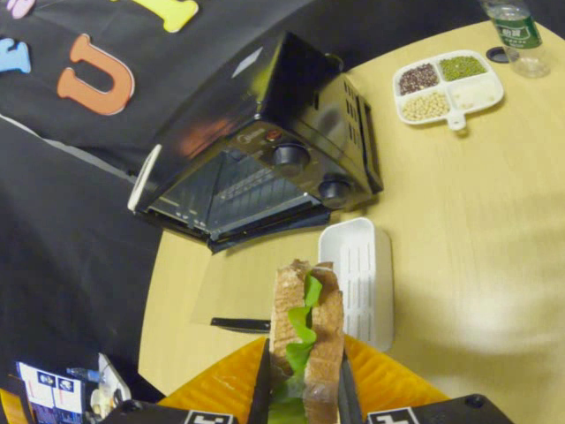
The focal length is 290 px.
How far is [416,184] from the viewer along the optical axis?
11.90 inches

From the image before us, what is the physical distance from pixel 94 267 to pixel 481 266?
139.3cm

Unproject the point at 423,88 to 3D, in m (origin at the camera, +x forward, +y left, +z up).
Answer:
(0.343, -0.202, 0.209)

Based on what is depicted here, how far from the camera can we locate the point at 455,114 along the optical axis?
0.283 metres

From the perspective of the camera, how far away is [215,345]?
44.3 cm

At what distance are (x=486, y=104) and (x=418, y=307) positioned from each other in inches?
11.07

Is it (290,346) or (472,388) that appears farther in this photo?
(472,388)

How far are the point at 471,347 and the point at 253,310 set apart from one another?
30.7 centimetres

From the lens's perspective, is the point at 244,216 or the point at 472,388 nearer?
the point at 472,388

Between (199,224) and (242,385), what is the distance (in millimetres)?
452

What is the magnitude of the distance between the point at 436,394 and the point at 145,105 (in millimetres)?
908

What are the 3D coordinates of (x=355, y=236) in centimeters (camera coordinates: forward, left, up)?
(30.6, -8.1, -3.0)

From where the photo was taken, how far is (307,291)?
0.392 feet

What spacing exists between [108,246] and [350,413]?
1377 millimetres

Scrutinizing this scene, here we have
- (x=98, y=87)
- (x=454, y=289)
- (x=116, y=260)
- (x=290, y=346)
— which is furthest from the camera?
(x=116, y=260)

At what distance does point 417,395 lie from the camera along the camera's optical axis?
7.1 centimetres

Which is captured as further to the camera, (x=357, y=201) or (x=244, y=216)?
(x=244, y=216)

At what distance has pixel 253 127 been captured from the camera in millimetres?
240

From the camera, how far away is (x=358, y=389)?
0.265ft

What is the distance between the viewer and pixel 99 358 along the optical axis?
3.157 feet

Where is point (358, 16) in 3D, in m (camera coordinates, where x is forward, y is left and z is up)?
(0.450, -0.151, 0.475)

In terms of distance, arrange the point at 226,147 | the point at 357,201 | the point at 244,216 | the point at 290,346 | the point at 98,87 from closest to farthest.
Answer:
the point at 290,346, the point at 226,147, the point at 357,201, the point at 244,216, the point at 98,87

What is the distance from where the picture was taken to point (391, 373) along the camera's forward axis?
89 millimetres
